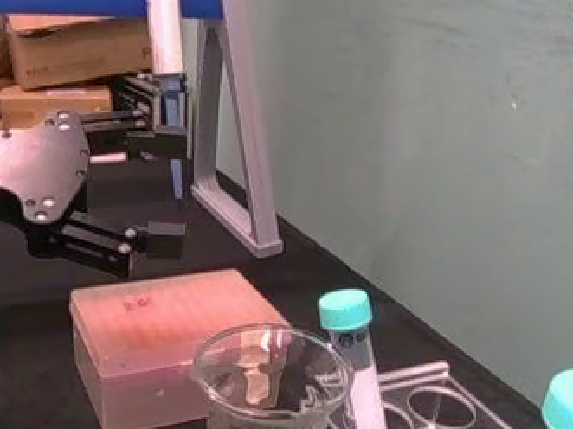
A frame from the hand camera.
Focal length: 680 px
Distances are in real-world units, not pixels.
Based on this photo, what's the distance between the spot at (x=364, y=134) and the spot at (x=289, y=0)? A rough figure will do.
I get 341 millimetres.
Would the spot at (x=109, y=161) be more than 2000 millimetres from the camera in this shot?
no
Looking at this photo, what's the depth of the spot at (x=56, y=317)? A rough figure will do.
Depth: 478 millimetres.
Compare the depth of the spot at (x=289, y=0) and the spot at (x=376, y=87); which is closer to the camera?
It's the spot at (x=376, y=87).
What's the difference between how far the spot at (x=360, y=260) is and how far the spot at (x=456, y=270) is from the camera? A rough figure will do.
About 214 millimetres further away.
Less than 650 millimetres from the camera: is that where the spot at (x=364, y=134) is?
no
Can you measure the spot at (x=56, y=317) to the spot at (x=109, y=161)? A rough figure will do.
Approximately 379 millimetres.
